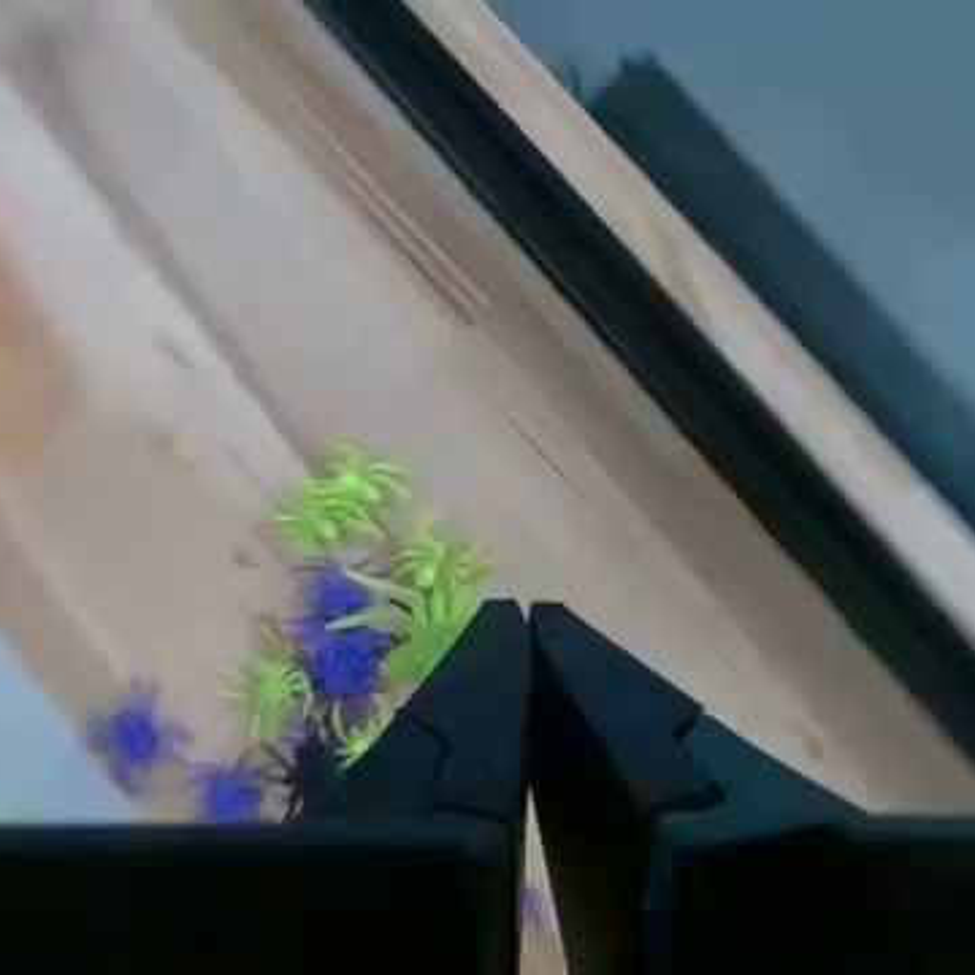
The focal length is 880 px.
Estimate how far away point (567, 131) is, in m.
0.27
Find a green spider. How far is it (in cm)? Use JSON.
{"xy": [266, 681], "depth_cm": 27.0}
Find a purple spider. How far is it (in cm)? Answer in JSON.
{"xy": [231, 784], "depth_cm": 26.8}
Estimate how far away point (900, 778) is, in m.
0.25
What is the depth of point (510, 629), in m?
0.09
